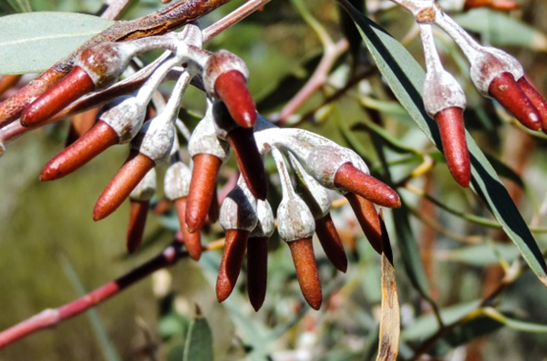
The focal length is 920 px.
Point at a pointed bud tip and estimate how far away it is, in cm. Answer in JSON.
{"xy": [454, 143], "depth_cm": 16.6}
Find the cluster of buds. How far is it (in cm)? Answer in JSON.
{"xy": [296, 208], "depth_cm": 17.7}
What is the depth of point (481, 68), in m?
0.174
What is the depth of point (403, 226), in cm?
25.8
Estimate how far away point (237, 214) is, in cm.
17.2
